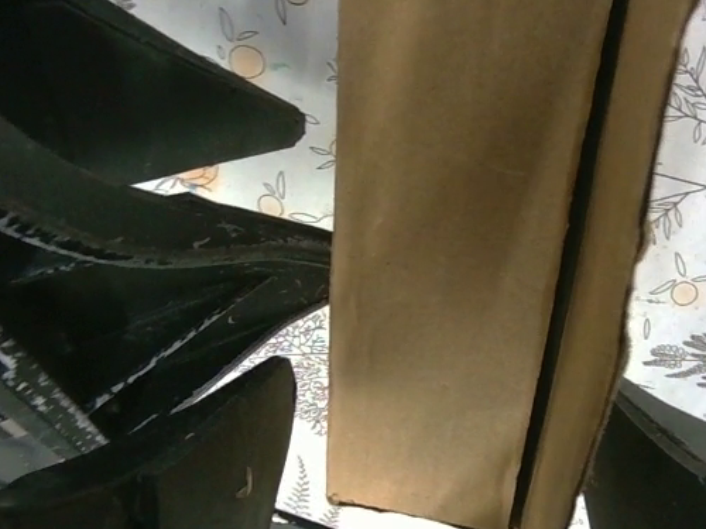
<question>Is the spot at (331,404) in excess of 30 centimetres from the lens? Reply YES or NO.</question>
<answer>NO</answer>
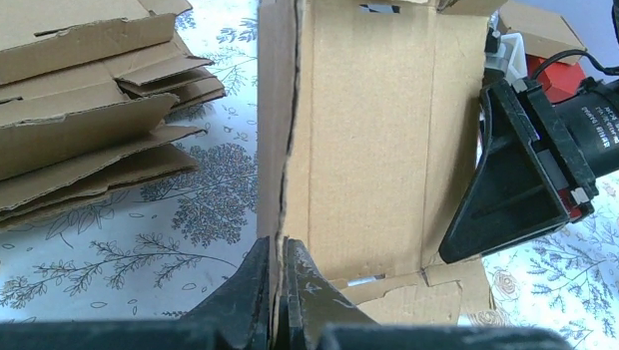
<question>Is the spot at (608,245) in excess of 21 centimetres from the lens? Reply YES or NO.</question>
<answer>YES</answer>
